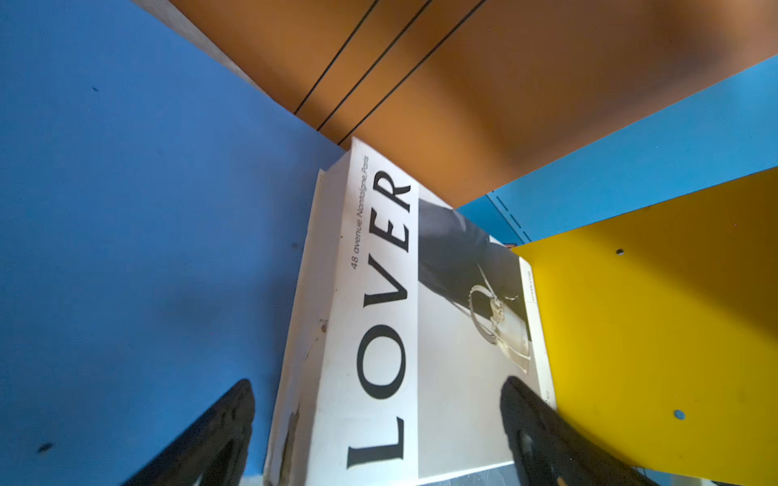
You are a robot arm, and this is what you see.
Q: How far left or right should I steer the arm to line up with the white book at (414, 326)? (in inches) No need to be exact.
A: About 1 inch right, I think.
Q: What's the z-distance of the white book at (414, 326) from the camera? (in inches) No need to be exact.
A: Somewhere near 7 inches.
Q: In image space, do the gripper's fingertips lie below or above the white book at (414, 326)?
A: The gripper's fingertips appear below the white book at (414, 326) in the 2D image.
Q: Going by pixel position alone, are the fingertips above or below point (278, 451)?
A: In the frame, the fingertips are above point (278, 451).
